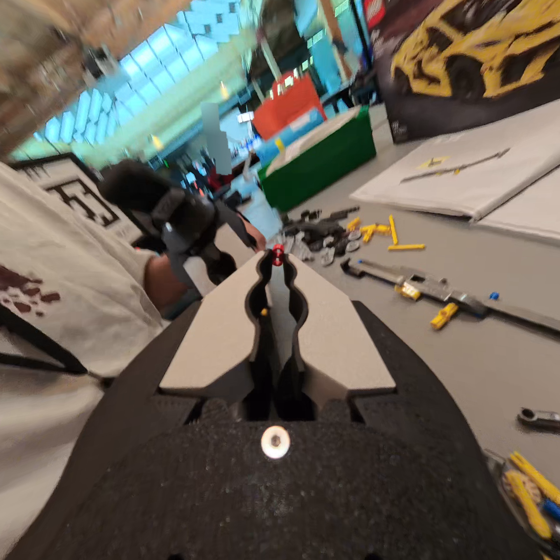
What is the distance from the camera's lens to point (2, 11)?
2735 mm

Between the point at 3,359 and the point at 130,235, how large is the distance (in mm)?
636

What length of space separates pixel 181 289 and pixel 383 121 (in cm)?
79.9

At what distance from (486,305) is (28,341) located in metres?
0.406

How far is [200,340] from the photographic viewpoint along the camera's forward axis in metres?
0.078

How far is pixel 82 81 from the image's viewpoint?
373.2 cm

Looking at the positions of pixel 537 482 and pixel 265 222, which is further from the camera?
pixel 265 222

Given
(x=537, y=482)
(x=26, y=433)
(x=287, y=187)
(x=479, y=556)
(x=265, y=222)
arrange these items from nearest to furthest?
1. (x=479, y=556)
2. (x=537, y=482)
3. (x=26, y=433)
4. (x=287, y=187)
5. (x=265, y=222)

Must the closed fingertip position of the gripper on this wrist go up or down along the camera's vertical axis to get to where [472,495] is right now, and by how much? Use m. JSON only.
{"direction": "down", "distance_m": 0.057}

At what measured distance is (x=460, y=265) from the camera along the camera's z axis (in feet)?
0.723

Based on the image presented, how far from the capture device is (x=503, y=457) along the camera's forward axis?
122 millimetres

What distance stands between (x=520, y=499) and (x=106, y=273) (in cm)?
43.9

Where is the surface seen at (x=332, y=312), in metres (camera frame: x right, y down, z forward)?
(0.020, 0.012, 0.090)

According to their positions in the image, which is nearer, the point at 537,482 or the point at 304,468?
the point at 304,468

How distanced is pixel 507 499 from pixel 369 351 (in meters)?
0.122

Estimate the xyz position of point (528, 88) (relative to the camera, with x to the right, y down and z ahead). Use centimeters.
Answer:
(33.9, -26.2, 32.2)

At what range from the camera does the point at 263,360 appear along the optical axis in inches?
9.32

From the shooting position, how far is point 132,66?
15.069 feet

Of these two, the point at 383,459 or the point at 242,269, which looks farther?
the point at 242,269

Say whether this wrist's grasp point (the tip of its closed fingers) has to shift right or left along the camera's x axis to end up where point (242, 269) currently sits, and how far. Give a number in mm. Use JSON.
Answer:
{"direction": "left", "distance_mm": 18}

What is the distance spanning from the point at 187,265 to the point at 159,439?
0.227m

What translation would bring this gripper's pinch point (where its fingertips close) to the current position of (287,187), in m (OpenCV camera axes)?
(0.019, -0.206, 0.413)

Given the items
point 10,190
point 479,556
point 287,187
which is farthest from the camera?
point 287,187

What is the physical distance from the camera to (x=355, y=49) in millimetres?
4426

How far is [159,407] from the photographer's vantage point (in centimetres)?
6.0

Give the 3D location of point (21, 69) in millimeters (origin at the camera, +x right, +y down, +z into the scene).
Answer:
(-3811, -3098, 3459)

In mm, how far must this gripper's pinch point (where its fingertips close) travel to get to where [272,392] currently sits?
123
